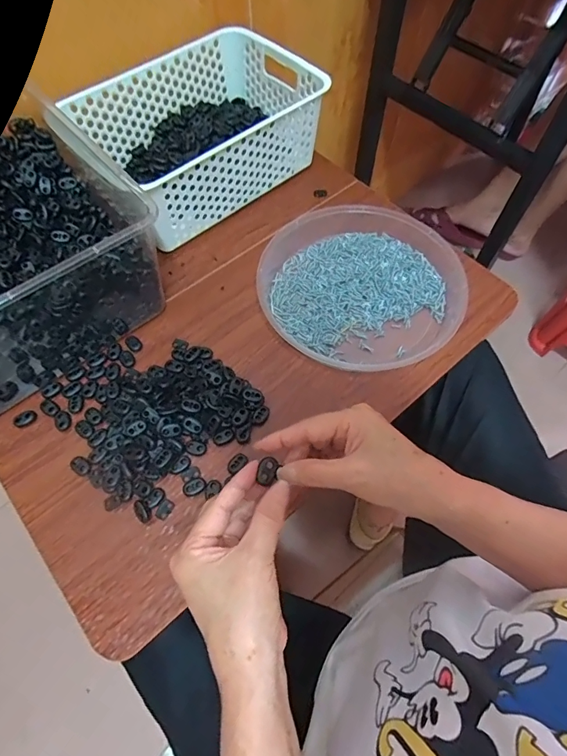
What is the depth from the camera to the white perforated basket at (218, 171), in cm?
57.4
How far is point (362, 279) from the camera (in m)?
0.49
